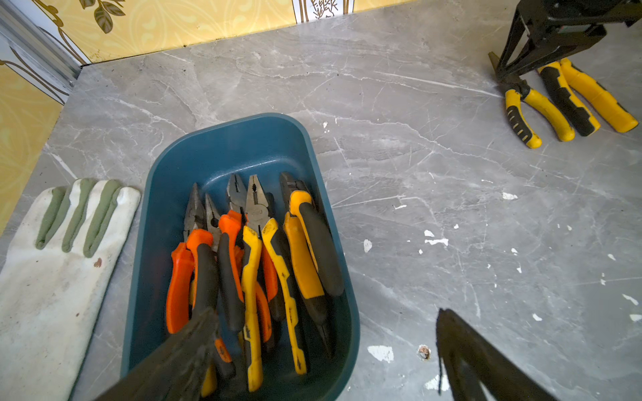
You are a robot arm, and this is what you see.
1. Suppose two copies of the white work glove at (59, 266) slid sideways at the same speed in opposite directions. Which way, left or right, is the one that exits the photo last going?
Right
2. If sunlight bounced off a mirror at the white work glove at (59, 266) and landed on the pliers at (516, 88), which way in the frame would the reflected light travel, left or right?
Right
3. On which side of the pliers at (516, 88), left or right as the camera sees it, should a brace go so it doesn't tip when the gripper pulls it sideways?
Left
